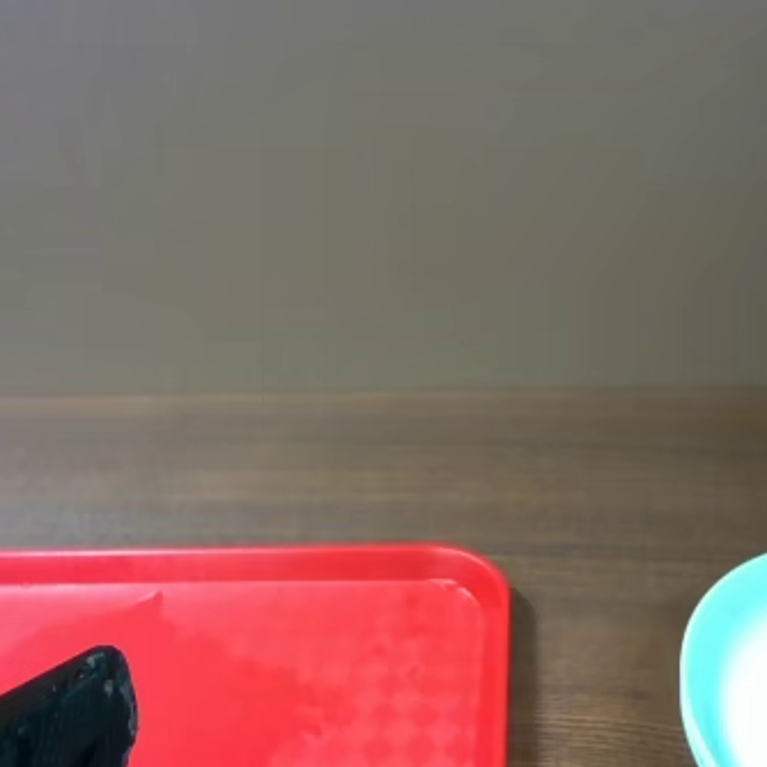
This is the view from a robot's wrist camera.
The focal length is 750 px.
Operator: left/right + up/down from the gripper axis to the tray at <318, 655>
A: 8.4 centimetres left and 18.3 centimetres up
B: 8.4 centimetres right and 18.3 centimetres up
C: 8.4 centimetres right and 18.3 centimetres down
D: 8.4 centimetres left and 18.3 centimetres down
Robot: D
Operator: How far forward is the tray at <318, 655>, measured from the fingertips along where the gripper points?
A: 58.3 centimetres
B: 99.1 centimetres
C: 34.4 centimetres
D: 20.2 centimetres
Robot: D
